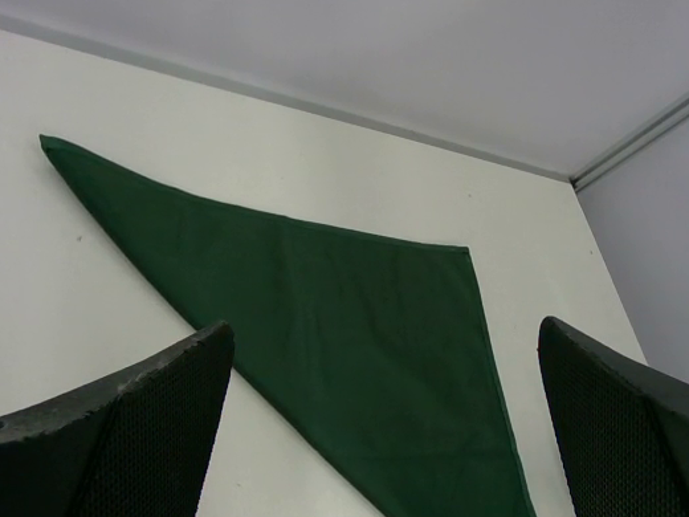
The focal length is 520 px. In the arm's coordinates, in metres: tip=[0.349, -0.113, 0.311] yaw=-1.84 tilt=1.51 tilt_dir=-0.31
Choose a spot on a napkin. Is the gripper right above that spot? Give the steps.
Napkin: at (339, 328)
Spot straight below the gripper: (149, 503)
Error right in the picture ≈ 0.138 m
Error up in the picture ≈ 0.174 m
Picture right, in the arm's axes = (cos(yaw), sin(yaw)) = (cos(-1.84), sin(-1.84)) = (-0.266, -0.964)
Picture up, in the arm's axes = (-sin(yaw), cos(yaw)) = (0.964, -0.266)
Move = error right × picture right + error up × picture up = 0.138 × (-0.266, -0.964) + 0.174 × (0.964, -0.266) = (0.131, -0.179) m
Target = tip + move = (0.349, -0.113) + (0.131, -0.179) = (0.480, -0.292) m
Length of the move = √(0.131² + (-0.179)²) = 0.222 m
Lined up (within 0.02 m)? 0.222 ≥ 0.02, so no
